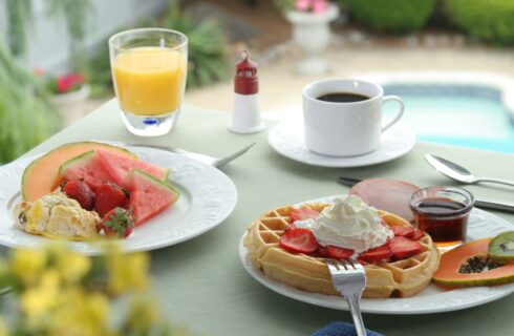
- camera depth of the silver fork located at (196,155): 5 feet
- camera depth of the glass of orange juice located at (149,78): 5 feet
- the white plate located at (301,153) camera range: 5 feet
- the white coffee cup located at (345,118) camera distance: 5 feet
